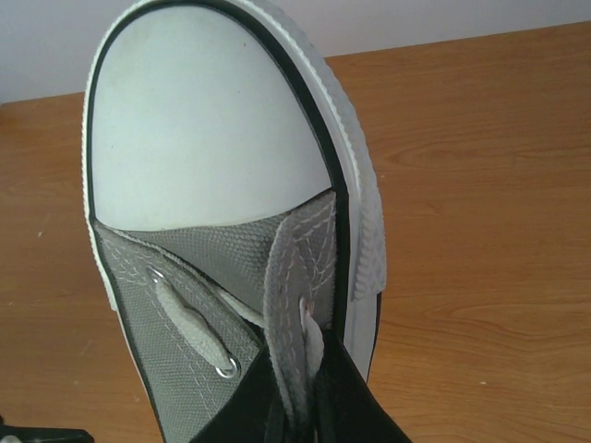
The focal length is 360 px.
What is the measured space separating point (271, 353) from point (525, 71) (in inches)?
21.48

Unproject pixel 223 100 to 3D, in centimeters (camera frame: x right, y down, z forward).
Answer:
(-1.8, -3.1, 9.3)

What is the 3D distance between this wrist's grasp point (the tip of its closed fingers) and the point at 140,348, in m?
0.048

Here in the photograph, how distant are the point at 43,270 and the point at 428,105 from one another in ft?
1.956

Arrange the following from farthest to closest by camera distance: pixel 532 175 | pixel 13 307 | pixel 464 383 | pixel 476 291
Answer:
pixel 13 307 → pixel 532 175 → pixel 476 291 → pixel 464 383

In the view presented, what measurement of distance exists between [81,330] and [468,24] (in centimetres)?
66.5

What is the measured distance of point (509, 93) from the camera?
0.460 metres

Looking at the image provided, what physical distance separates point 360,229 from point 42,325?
558mm

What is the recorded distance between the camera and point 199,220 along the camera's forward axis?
0.296 feet

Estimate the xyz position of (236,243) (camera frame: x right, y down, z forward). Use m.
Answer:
(-0.014, 0.005, 0.084)

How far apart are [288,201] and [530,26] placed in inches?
22.75

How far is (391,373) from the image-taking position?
14.52 inches

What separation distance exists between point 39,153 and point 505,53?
76.1 cm

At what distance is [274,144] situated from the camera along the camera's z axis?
0.087 m

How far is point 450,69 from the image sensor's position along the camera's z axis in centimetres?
49.6

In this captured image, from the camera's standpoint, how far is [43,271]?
526mm

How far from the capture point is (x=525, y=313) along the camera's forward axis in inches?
14.20

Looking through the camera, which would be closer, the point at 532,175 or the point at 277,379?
the point at 277,379

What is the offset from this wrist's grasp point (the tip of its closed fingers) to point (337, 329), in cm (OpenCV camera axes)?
(1.0, -0.5, 0.2)

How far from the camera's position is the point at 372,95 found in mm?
510

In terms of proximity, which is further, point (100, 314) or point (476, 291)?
point (100, 314)

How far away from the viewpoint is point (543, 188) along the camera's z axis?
40.4 centimetres

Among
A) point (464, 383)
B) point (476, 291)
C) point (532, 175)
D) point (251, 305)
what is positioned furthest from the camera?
point (532, 175)

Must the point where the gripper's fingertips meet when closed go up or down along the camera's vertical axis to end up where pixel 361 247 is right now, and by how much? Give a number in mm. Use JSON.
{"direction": "up", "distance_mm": 27}

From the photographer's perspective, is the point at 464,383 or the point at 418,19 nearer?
the point at 464,383

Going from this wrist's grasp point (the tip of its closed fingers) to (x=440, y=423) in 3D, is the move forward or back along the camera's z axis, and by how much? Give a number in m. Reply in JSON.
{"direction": "forward", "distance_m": 0.247}

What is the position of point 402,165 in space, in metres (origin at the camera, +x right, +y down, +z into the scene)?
(0.134, -0.070, 0.457)
